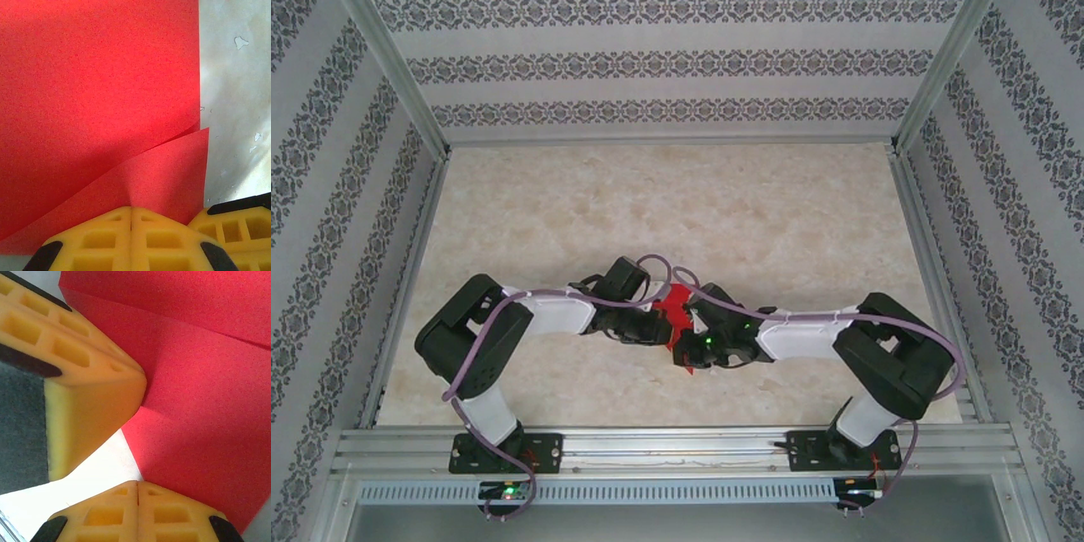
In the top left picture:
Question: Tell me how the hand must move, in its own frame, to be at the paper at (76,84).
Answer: left 1.7 centimetres, up 5.6 centimetres, back 0.0 centimetres

